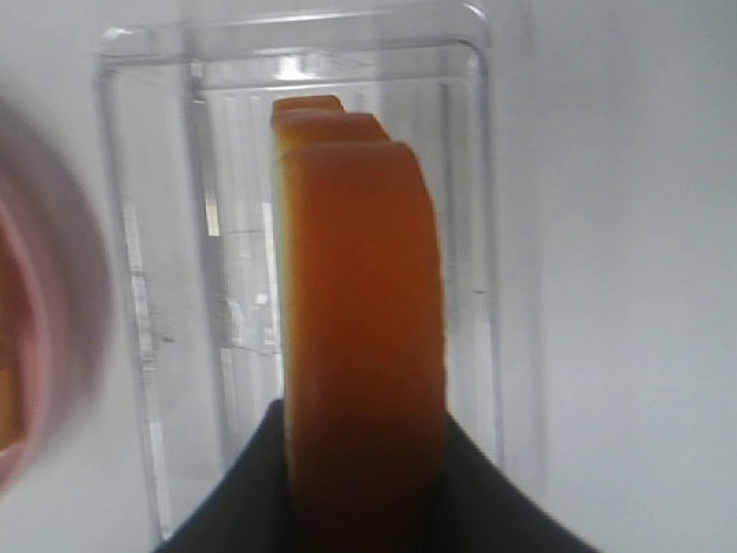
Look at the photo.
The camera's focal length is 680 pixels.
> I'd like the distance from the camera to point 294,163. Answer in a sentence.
It's about 3.6 inches away.
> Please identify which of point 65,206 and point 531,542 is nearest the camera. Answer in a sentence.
The nearer one is point 531,542.
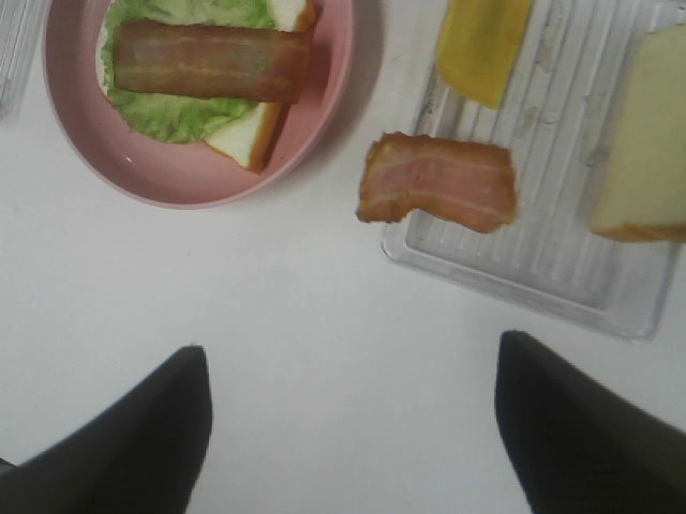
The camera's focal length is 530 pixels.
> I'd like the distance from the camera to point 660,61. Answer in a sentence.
It's about 10.2 inches away.
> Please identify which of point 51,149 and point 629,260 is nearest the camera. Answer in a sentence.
The nearer one is point 629,260.
